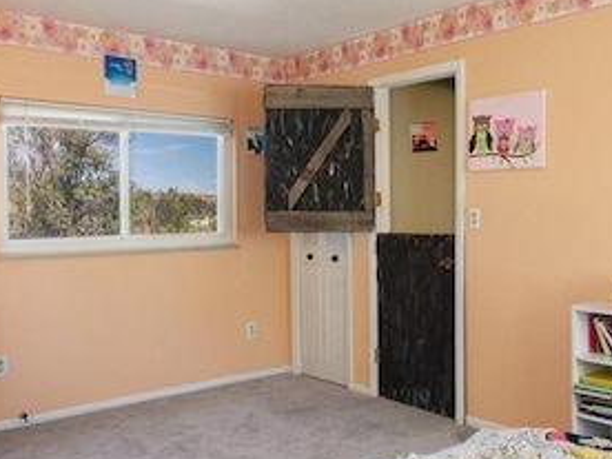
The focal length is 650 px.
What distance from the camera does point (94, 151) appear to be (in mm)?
4532

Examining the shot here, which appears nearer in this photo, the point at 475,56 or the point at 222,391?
the point at 475,56

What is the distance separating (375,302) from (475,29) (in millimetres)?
1915

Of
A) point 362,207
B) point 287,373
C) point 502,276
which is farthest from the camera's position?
point 287,373

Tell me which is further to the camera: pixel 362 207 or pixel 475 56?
pixel 362 207

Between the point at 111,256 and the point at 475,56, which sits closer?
the point at 475,56

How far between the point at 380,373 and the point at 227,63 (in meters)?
2.50

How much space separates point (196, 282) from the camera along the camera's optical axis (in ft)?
15.9

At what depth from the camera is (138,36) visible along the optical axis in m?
4.56

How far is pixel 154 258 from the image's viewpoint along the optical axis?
15.3 feet

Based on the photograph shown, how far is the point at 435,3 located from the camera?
364cm

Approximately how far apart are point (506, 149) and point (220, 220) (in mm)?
2338

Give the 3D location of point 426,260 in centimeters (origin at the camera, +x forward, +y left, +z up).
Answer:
(408, -78, -20)

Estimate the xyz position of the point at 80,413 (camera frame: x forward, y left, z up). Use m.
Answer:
(4.42, 1.37, -1.15)

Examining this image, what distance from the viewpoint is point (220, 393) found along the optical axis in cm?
474

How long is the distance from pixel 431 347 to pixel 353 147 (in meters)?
1.43

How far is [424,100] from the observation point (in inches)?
179

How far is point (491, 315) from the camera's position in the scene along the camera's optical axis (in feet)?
11.9

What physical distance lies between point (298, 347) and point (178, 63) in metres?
2.29

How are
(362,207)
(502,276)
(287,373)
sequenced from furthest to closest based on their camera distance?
(287,373) → (362,207) → (502,276)

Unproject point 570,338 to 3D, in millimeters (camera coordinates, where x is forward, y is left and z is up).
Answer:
(2933, -1252, -513)

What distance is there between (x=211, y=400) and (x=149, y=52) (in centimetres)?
238

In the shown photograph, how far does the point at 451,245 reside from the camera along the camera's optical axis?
3891 millimetres
